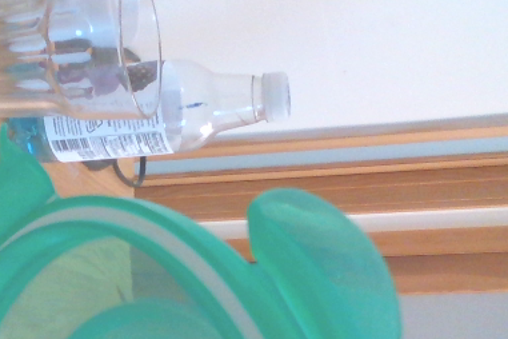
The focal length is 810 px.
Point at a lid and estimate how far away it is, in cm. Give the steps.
Location: (275, 83)
Edge pixels: (273, 72), (278, 120)
Apparent size = √((278 − 273)² + (120 − 72)²) = 48 px
Real size ≈ 3.2 cm
Depth = focal length × real size ÷ apparent size = 810 × 3.2 ÷ 48 = 54.0 cm
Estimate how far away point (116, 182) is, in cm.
84.7
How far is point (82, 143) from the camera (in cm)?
58.0
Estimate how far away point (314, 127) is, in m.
1.10
